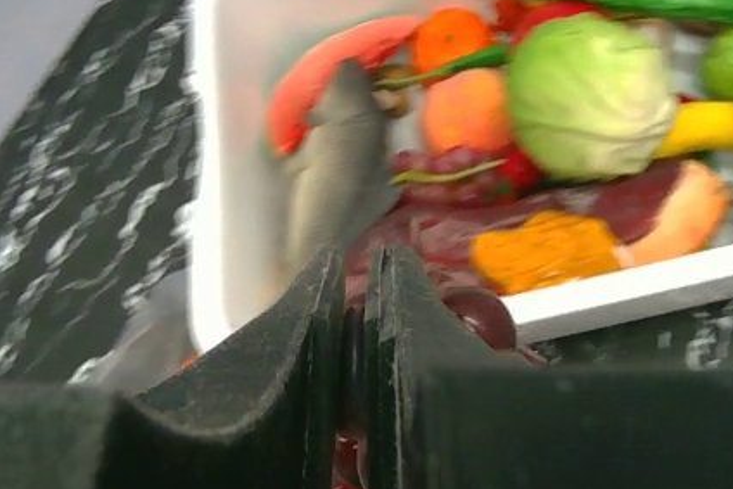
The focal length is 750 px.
* **the grey fish located at (341, 199)_width:** 68 mm.
* **the green cabbage located at (590, 92) width estimate:** 92 mm.
* **farther item, the grey fish located at (341, 199) vs the green cabbage located at (590, 92):** The grey fish.
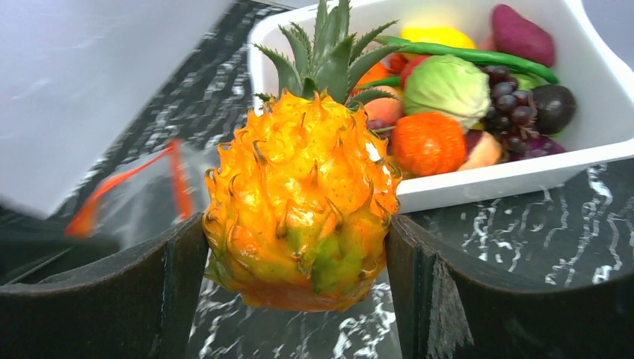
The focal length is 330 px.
* **the orange round fruit located at (428, 137)_width:** 75 mm.
* **farther item, the green cabbage located at (448, 82) vs the spiky orange pineapple located at (302, 209):** The green cabbage.
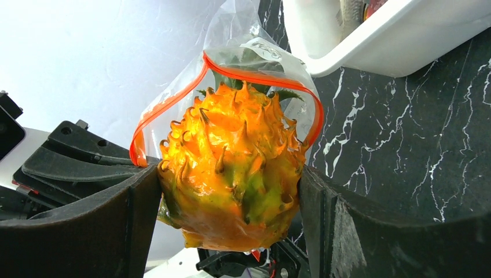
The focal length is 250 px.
* **the spiky orange pineapple located at (230, 166)_width:** 75 mm.
* **farther item, the spiky orange pineapple located at (230, 166) vs the bag located at (242, 56):** The bag.
